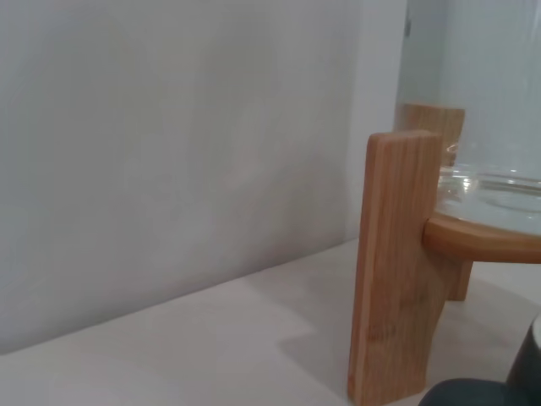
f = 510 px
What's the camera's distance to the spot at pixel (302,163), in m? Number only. 0.427
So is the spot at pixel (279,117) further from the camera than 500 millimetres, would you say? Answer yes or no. no
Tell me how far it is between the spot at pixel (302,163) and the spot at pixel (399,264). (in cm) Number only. 19.7
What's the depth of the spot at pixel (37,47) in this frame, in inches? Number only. 11.0
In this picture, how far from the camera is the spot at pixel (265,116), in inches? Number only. 15.3
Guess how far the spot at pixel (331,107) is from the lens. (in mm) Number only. 430
